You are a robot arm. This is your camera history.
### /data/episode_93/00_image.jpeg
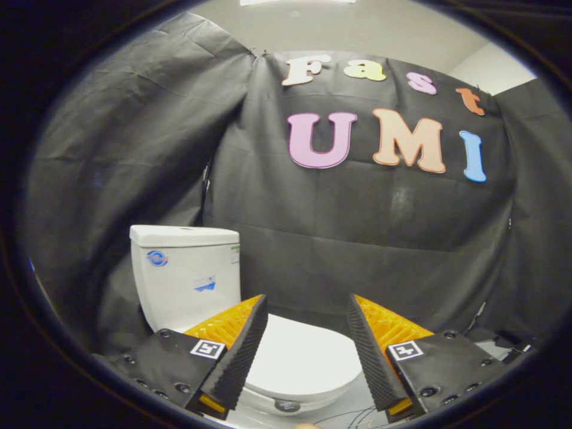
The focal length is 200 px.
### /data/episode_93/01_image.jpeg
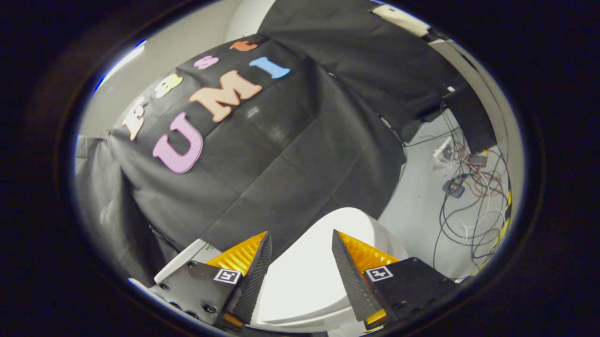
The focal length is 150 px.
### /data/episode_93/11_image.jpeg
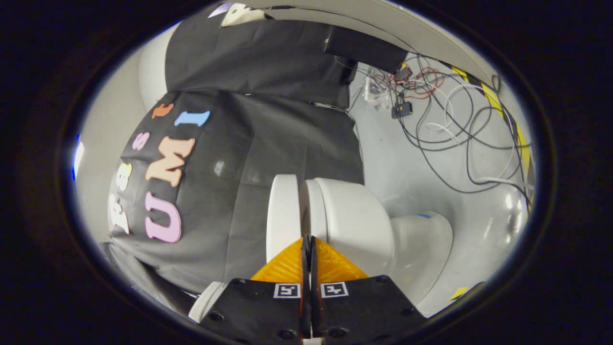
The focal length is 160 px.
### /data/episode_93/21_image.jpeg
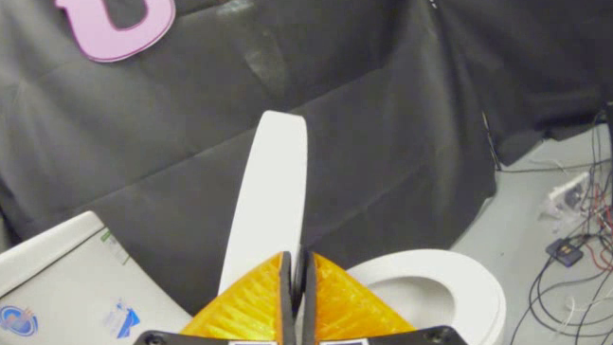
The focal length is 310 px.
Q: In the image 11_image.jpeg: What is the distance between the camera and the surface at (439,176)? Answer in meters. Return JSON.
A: {"answer_m": 0.307}
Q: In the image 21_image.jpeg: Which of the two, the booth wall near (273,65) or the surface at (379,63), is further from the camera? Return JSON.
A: {"answer": "surface at (379,63)"}
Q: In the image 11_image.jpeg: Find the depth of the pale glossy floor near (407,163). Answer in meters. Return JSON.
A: {"answer_m": 0.482}
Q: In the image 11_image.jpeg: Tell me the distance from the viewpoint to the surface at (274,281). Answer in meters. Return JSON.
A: {"answer_m": 0.072}
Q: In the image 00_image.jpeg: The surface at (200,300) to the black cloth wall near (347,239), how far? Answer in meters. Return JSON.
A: {"answer_m": 0.577}
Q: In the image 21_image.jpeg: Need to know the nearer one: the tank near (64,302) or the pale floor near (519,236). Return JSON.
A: {"answer": "tank"}
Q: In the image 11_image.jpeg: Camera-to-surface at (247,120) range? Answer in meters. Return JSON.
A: {"answer_m": 0.943}
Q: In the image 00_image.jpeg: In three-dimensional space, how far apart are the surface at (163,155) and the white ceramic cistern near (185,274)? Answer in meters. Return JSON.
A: {"answer_m": 0.498}
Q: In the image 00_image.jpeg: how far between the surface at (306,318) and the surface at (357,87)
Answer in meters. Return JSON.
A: {"answer_m": 1.241}
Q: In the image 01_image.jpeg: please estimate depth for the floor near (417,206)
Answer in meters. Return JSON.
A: {"answer_m": 0.576}
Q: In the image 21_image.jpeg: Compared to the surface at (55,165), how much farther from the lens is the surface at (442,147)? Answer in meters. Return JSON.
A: {"answer_m": 0.441}
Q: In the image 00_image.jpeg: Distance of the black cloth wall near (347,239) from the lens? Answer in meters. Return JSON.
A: {"answer_m": 0.724}
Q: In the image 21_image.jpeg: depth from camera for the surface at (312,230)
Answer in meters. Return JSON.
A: {"answer_m": 0.781}
